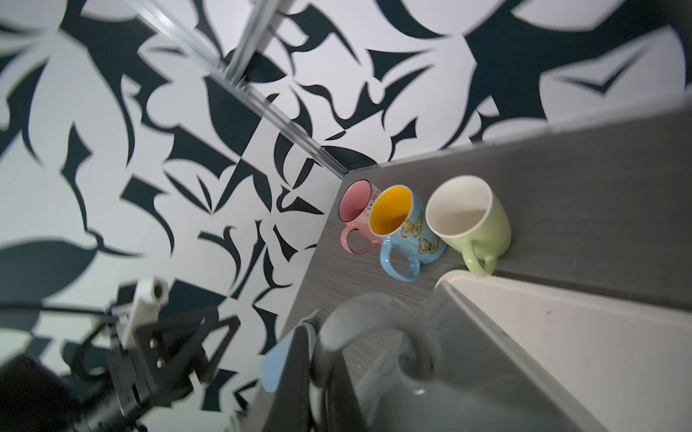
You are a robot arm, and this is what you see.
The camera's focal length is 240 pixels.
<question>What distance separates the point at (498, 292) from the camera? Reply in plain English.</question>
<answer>Approximately 32.1 cm.</answer>
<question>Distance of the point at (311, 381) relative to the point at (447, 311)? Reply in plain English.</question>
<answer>Roughly 33.9 cm in a straight line.</answer>
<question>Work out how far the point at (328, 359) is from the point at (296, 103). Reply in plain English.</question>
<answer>approx 65.0 cm</answer>
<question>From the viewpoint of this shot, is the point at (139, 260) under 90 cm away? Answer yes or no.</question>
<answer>yes</answer>
